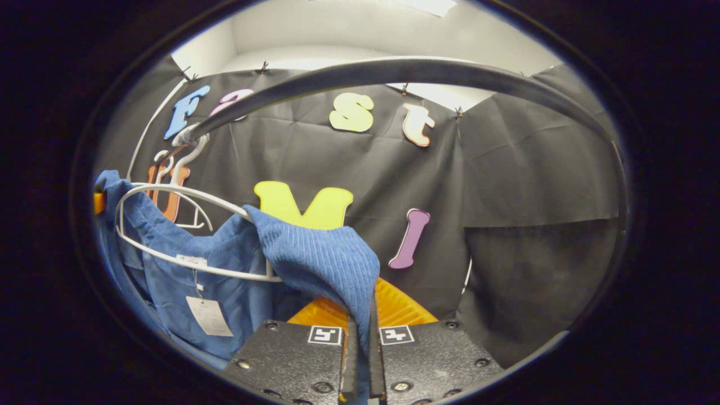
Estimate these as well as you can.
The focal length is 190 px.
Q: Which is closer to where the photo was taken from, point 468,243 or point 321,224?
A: point 321,224
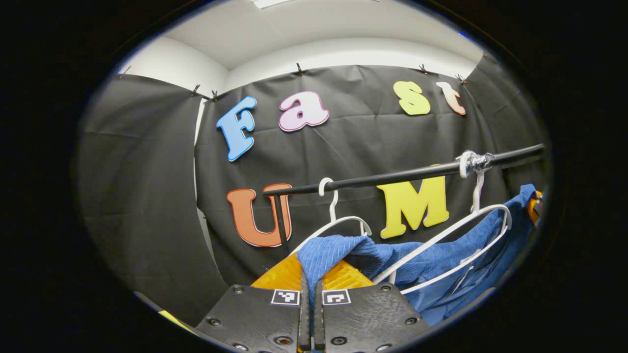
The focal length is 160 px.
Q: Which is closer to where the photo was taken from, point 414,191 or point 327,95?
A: point 414,191
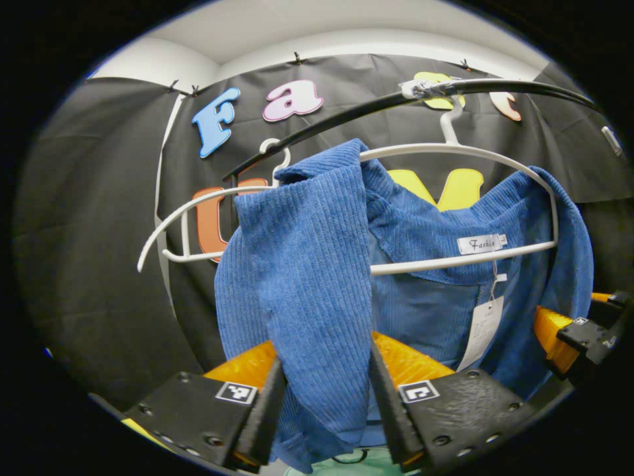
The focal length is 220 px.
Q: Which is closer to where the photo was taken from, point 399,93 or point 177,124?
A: point 399,93
